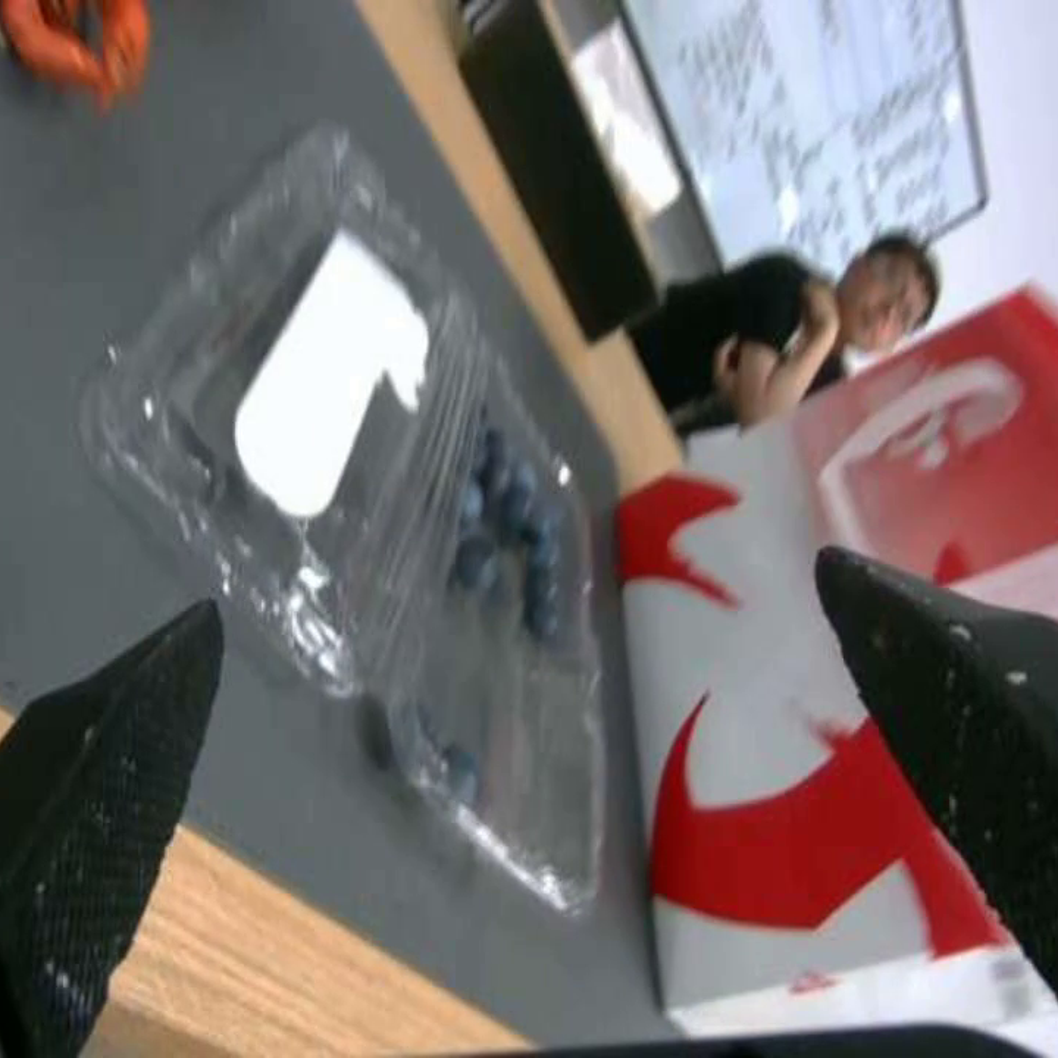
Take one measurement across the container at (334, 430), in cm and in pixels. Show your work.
Real size: about 27.7 cm
Edge pixels: (188, 262), (600, 735)
Size in the image = sqrt((600 - 188)^2 + (735 - 262)^2) = 627 px
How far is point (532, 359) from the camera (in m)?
0.52
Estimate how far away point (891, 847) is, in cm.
33.0
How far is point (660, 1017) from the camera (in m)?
0.36
